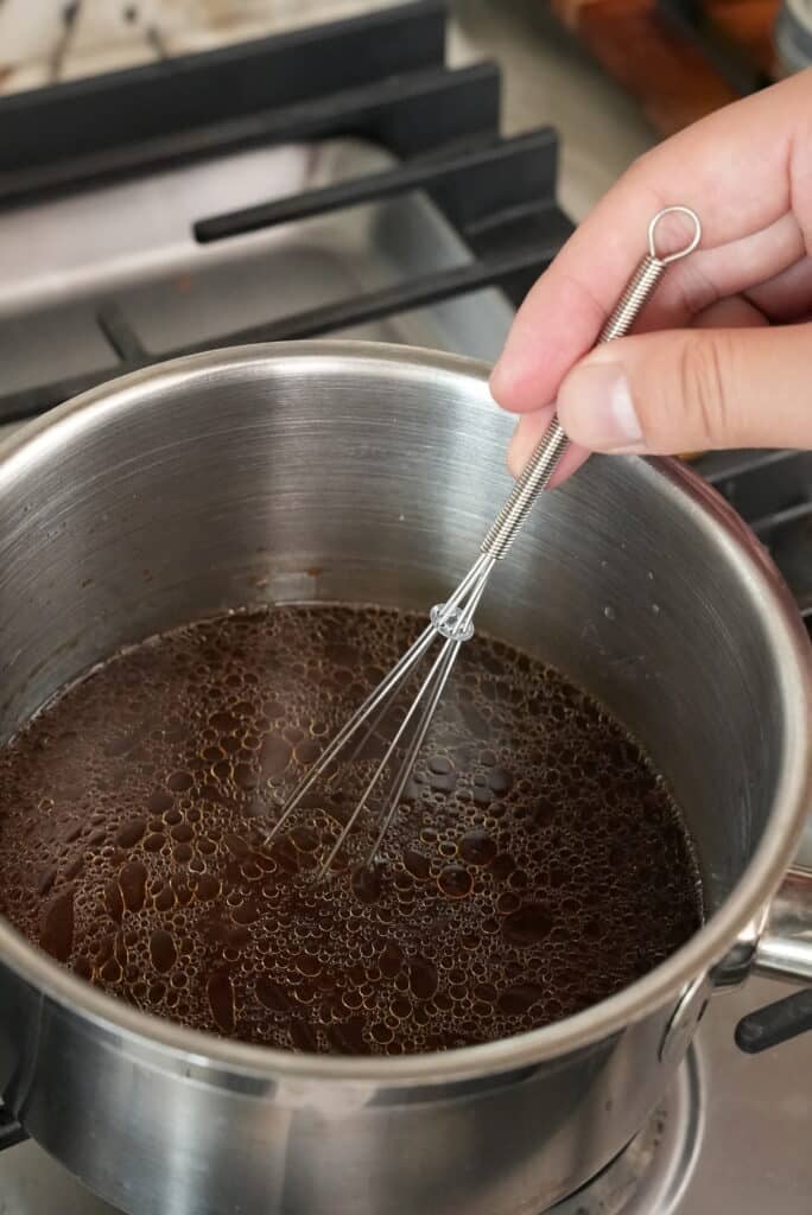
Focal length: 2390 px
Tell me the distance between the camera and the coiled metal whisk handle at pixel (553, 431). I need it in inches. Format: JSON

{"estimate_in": 15.7}

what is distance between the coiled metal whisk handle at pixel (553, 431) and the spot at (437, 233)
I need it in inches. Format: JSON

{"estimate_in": 6.2}

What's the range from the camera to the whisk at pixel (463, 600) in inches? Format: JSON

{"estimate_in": 18.0}

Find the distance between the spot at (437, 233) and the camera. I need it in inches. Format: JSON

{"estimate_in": 21.4}

